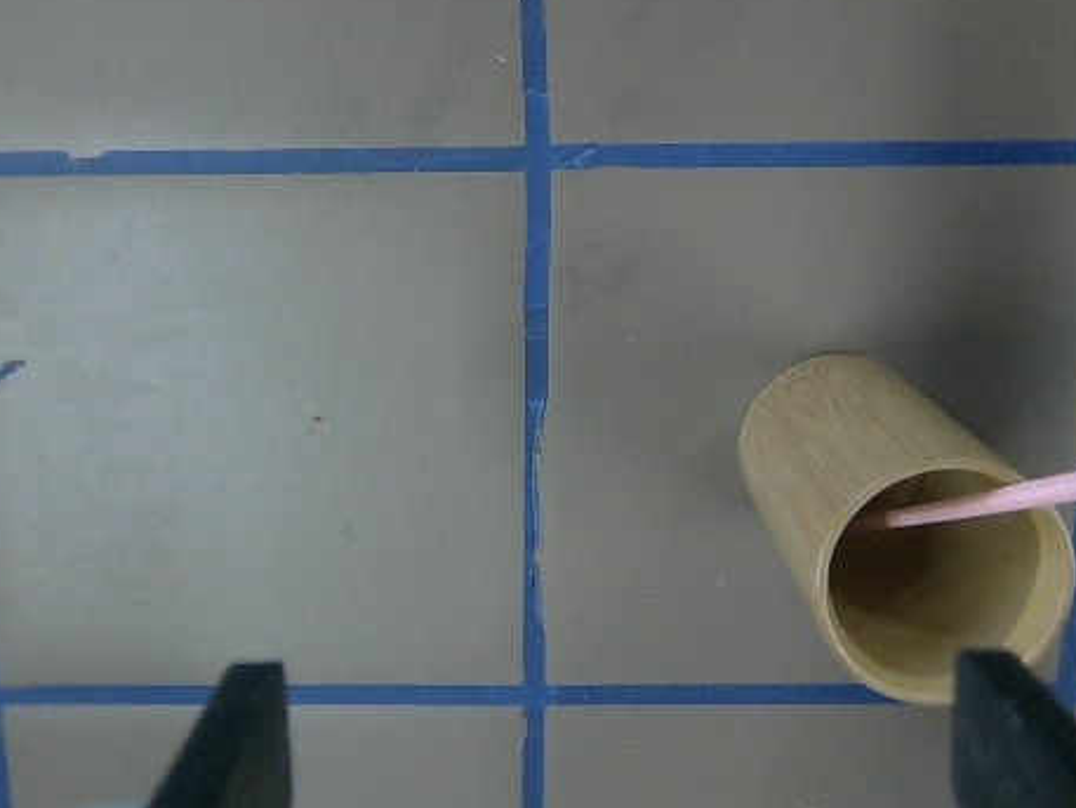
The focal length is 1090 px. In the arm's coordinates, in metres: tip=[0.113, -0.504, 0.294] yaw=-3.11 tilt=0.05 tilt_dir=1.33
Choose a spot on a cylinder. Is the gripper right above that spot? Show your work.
Cylinder: pixel (844, 439)
Going straight down, the gripper lands at: (571, 327)
Offset right in the image: about 0.090 m
Offset up in the image: about -0.024 m
Image right, in the arm's axes = (cos(yaw), sin(yaw)) = (cos(-3.11), sin(-3.11)) = (-1.000, -0.032)
Image up, in the arm's axes = (-sin(yaw), cos(yaw)) = (0.032, -1.000)
Move = offset right * image right + offset up * image up = 0.090 * (-1.000, -0.032) + (-0.024) * (0.032, -1.000) = (-0.091, 0.021) m
New position = tip + move = (0.113, -0.504) + (-0.091, 0.021) = (0.022, -0.483) m
Distance to move = sqrt((-0.091)^2 + 0.021^2) = 0.093 m
Lined up (within 0.02 m)? 0.093 >= 0.02, so no
